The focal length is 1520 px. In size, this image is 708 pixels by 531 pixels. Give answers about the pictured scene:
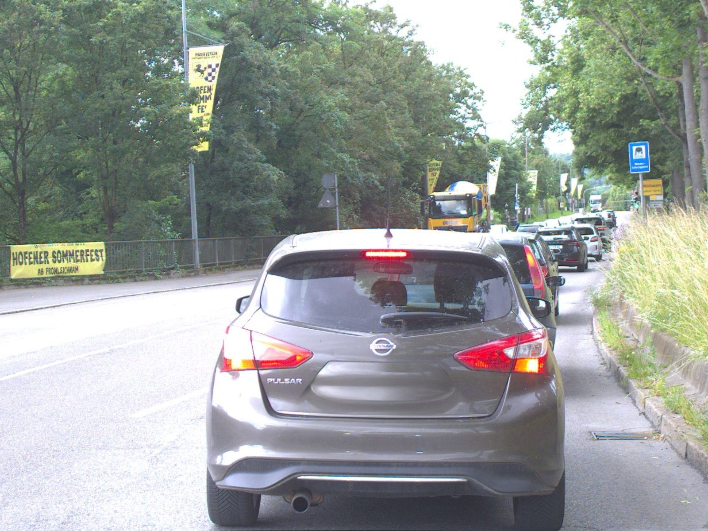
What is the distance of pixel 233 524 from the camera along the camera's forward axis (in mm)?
7470

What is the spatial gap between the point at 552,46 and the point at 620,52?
590 cm

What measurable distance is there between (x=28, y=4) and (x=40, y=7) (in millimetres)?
933

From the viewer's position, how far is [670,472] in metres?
9.69

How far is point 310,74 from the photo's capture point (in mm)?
60306

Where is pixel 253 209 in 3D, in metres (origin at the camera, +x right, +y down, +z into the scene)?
(-3.73, -2.10, 56.47)

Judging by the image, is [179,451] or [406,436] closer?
[406,436]

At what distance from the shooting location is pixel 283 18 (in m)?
67.3

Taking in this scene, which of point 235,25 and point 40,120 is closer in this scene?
point 40,120

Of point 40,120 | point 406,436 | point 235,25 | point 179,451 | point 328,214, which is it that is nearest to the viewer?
point 406,436

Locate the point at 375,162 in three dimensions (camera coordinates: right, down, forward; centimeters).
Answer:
(99, -484, 7170)

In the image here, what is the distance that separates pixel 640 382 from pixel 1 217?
107ft

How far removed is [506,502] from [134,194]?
41367 millimetres

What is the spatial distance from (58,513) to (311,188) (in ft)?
200

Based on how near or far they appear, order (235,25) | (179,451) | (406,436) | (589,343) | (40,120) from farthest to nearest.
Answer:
(235,25), (40,120), (589,343), (179,451), (406,436)

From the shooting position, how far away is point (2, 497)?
8.53 m

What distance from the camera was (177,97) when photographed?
47137 millimetres

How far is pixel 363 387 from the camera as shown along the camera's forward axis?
22.9ft

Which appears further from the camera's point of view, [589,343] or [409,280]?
[589,343]

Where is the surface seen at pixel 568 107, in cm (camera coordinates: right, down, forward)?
(826, -604, 5851)

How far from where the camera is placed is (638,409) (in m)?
13.1

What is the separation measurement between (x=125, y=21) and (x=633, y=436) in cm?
3639

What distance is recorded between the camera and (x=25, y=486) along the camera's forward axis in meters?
9.01
